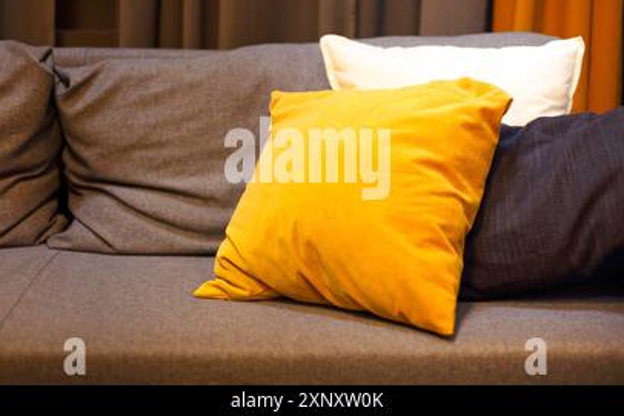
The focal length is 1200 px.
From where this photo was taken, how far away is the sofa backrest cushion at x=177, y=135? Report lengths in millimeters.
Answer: ~2349 mm
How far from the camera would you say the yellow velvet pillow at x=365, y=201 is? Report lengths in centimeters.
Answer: ~197.0 cm
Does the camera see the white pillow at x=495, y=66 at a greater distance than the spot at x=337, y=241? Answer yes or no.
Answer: yes
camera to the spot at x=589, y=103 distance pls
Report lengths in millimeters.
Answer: ~2742 mm
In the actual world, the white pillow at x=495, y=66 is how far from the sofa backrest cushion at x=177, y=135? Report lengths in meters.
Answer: ~0.628 m
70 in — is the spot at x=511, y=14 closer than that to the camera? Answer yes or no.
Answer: no
